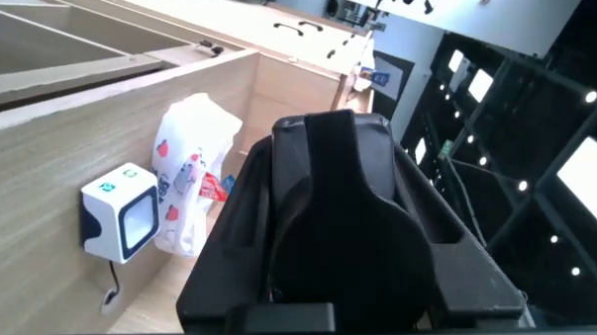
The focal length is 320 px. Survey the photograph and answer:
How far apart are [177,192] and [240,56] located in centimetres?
38.4

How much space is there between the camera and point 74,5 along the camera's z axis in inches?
36.18

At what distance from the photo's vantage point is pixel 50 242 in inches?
15.18

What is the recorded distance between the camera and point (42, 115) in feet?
1.02

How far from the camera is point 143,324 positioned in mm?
596

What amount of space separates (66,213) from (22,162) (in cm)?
10.6

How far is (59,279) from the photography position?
0.42 m

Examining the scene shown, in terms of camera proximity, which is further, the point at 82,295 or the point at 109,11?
the point at 109,11

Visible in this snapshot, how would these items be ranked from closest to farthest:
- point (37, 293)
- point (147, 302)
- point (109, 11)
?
point (37, 293) < point (147, 302) < point (109, 11)

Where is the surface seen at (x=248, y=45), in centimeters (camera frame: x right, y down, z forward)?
(-14.0, -34.4, 90.8)

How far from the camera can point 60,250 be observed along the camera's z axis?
40.6 cm

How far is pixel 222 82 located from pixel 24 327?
0.53 m

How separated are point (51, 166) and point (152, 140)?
0.615ft

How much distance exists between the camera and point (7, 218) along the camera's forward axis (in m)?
0.32

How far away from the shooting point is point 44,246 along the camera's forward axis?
1.230 ft

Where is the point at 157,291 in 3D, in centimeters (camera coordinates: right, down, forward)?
(-29.1, 25.7, 66.6)

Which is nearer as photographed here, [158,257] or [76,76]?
[76,76]

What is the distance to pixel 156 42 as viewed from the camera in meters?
0.90

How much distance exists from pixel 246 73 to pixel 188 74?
31.5 centimetres

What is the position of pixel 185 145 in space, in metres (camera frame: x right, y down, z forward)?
(-0.182, -0.035, 0.521)

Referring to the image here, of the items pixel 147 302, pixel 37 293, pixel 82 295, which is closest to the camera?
pixel 37 293

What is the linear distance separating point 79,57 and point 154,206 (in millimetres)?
431

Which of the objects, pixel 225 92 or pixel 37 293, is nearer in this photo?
pixel 37 293
